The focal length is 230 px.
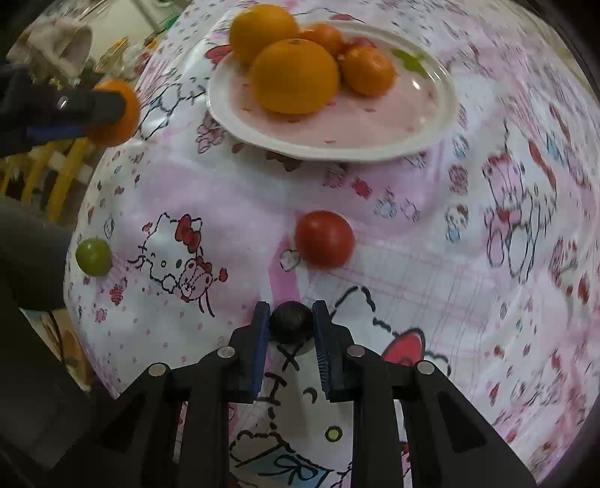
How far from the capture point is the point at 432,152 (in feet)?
0.417

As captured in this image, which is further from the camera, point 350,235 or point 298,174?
point 298,174

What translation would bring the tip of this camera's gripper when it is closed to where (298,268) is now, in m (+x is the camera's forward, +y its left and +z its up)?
(0.000, -0.003, 0.026)

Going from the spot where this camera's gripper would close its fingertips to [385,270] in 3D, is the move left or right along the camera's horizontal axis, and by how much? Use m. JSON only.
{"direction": "right", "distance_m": 0.051}

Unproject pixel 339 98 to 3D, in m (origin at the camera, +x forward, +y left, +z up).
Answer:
(0.150, -0.038, 0.119)

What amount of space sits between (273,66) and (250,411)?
0.656ft

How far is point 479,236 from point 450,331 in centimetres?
5.9

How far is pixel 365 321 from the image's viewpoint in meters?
0.117

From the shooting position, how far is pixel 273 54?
0.359 feet

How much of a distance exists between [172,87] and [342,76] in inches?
5.97

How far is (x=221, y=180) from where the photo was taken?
0.477ft

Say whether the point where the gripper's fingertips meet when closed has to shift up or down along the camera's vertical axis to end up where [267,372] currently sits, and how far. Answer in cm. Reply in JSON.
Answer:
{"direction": "down", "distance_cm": 2.8}

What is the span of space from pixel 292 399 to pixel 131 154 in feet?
0.709

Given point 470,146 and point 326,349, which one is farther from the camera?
point 470,146

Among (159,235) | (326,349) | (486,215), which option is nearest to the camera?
(326,349)

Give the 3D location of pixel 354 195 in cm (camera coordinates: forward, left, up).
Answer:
(13.2, -3.8, 3.3)

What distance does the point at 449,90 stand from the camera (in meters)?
0.114

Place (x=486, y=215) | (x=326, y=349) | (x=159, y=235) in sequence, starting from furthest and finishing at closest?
(x=159, y=235) > (x=486, y=215) > (x=326, y=349)

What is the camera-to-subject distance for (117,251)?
0.141 m

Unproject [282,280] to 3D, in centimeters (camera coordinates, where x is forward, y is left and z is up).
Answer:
(12.9, 0.5, -1.7)

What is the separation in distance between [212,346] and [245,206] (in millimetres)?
86

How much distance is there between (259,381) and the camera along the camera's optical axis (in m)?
0.073

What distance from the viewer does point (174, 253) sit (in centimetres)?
13.8

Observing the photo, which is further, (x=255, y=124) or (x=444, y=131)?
(x=255, y=124)

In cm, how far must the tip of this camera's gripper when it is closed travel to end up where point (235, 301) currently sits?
3.4

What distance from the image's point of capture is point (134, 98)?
0.278ft

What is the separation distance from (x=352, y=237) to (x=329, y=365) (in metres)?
0.066
